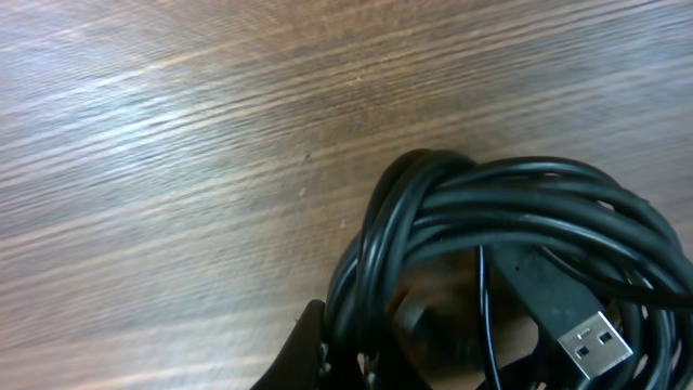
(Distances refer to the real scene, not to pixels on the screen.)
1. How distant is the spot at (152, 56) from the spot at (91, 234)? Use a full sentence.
Measured point to point, the spot at (91, 234) and the spot at (152, 56) are 5.6 centimetres apart.
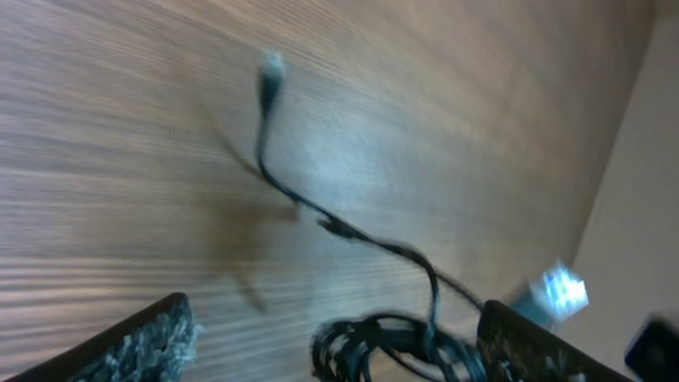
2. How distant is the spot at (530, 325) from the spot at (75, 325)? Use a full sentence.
Measured point to point, the spot at (75, 325) and the spot at (530, 325) are 19.4 centimetres apart.
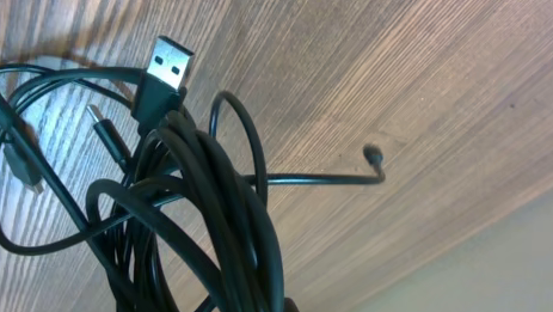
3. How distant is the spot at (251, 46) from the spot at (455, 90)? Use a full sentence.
Measured point to point, the spot at (455, 90) and the spot at (251, 46) are 15.5 centimetres apart.
